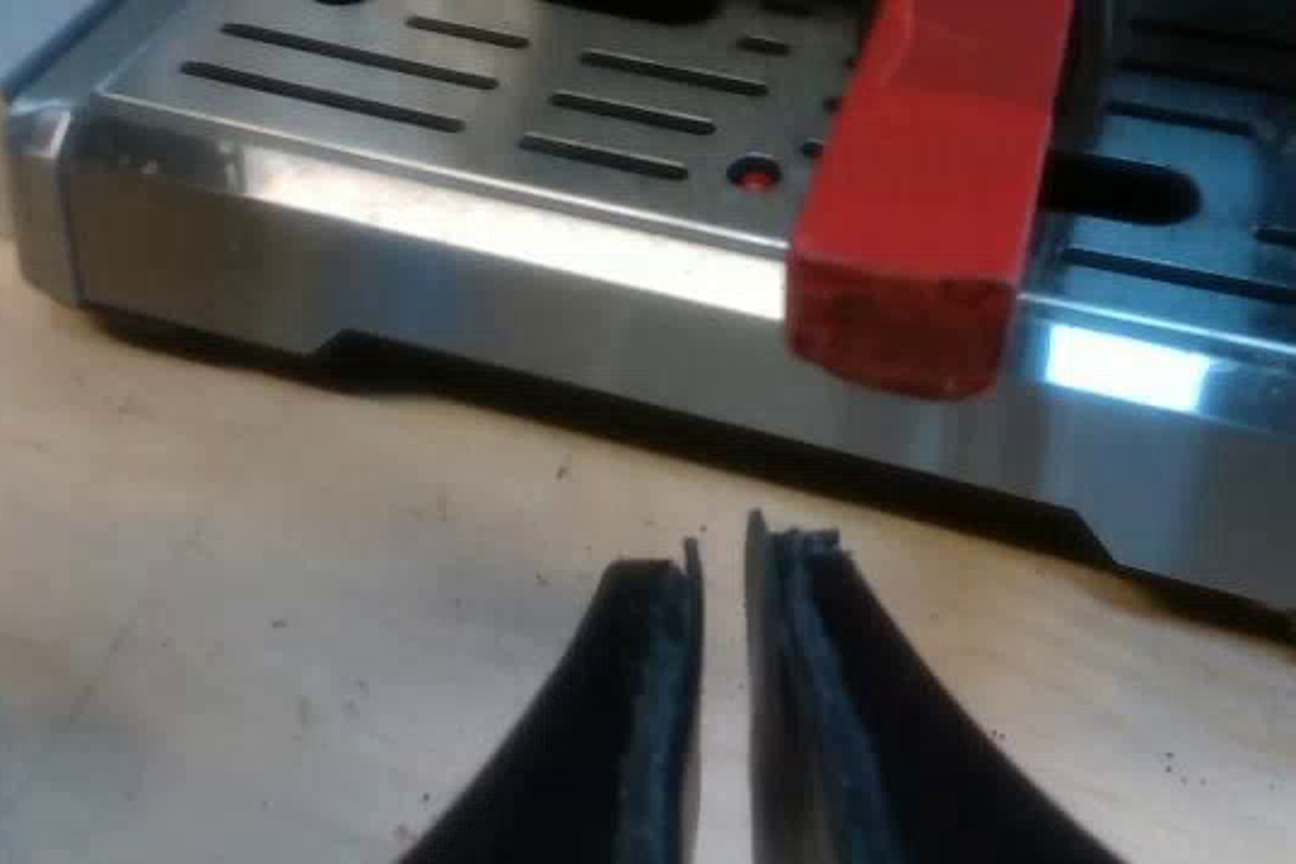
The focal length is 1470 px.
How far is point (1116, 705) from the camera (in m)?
0.269
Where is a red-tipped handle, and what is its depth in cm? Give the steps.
Pixel: (935, 172)
Opposite edges: (825, 142), (1039, 201)
Apparent span = √((1039 − 825)² + (201 − 142)²) = 222 px
Physical span ≈ 2.2 cm
Depth = focal length × physical span ÷ apparent span = 1470 × 2.2 ÷ 222 = 14.6 cm
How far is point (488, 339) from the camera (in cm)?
29.4
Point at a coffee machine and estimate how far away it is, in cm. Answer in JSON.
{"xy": [640, 317], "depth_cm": 27.8}
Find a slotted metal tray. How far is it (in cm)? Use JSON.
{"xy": [471, 88], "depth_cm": 31.4}
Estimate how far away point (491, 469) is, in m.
0.311
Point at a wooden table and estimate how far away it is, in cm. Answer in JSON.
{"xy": [281, 546], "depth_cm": 29.8}
